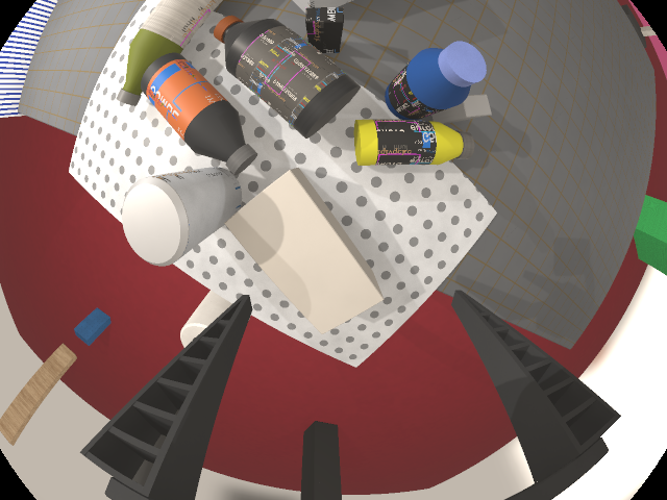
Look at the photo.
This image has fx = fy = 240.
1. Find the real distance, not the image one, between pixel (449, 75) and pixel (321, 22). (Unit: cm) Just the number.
11.3
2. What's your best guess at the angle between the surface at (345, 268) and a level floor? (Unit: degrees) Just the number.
0
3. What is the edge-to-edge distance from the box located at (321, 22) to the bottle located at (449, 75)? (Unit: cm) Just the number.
6.3
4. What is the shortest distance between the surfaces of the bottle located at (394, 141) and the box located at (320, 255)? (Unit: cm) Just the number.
5.0
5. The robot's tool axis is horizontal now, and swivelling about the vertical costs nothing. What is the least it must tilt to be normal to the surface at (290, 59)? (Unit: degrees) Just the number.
83
